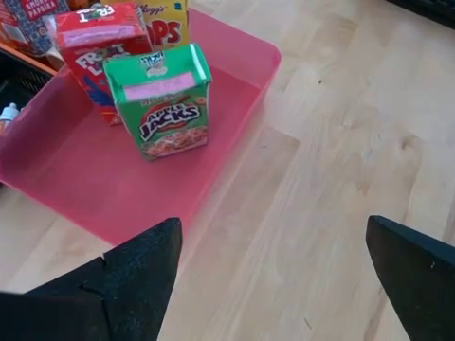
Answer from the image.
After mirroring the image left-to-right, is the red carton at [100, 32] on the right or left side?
right

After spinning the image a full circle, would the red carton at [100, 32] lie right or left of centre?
left

